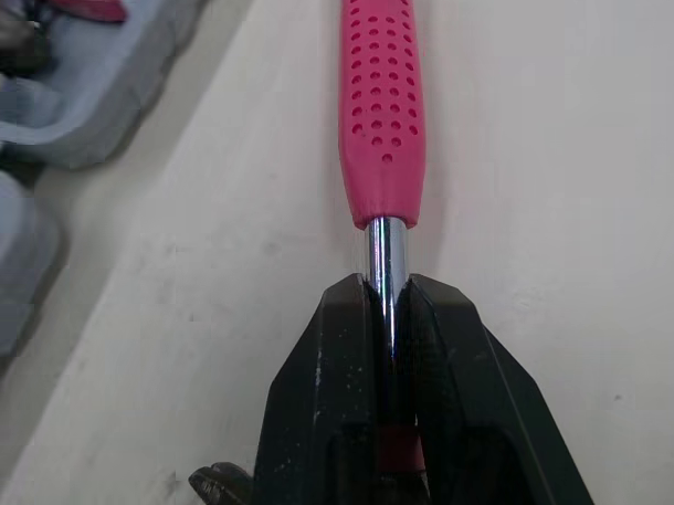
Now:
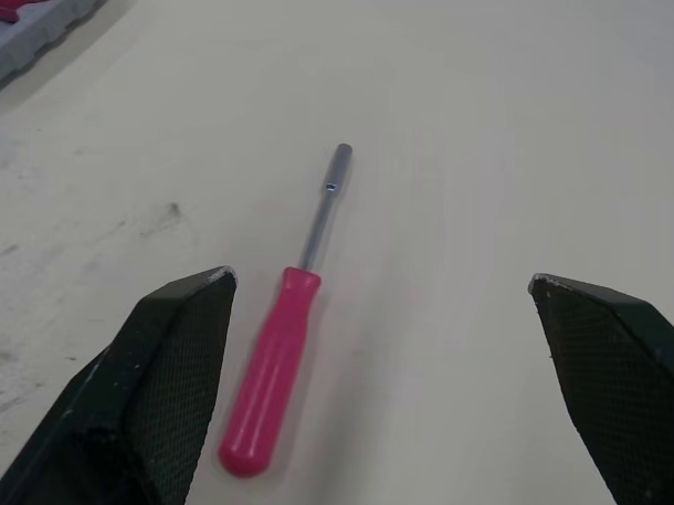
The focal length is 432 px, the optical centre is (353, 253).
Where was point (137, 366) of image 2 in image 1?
on the gripper
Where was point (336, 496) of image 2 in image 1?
out of view
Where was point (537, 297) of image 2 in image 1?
on the gripper
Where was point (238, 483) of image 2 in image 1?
out of view
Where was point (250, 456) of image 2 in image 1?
out of view
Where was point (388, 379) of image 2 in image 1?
out of view
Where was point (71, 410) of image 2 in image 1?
on the gripper
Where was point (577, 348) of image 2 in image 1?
on the gripper
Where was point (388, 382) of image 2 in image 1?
out of view
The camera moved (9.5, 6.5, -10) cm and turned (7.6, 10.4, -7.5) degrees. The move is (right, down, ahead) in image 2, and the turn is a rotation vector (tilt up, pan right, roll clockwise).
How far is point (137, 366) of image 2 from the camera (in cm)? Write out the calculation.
Same point in image 1: it moves with the camera, so can't triangulate
Depth by eye ≈ 6.0 cm
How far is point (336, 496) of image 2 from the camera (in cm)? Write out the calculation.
Same point in image 1: out of view, so can't triangulate
Depth by eye ≈ 16.4 cm
